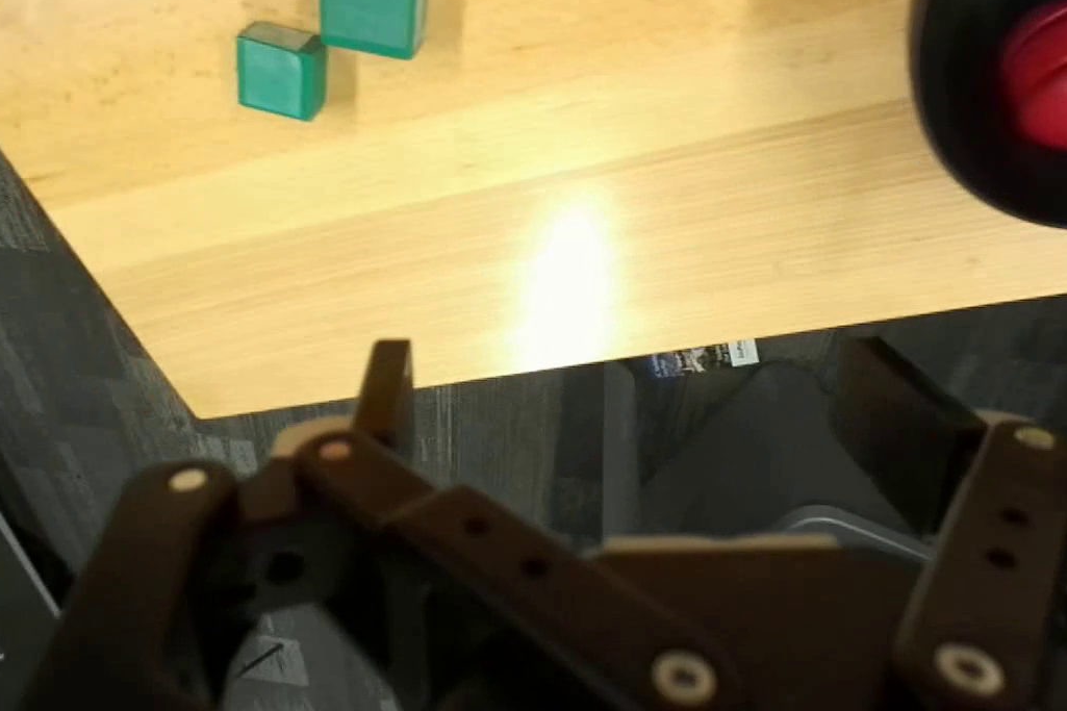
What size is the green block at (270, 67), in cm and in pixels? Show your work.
True size ~ 3.9 cm
Edge pixels: (237, 60), (326, 81)
Size in the image = sqrt((326 - 237)**2 + (81 - 60)**2) = 91 px
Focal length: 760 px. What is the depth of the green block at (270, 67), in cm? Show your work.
Depth = focal length * true size / size in the image = 760 * 3.9 / 91 = 32.6 cm
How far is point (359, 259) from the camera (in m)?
0.42
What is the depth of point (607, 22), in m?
0.33
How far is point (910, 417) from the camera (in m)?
0.13
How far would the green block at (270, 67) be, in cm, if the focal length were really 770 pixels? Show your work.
Depth = focal length * true size / size in the image = 770 * 3.9 / 91 = 33.0 cm
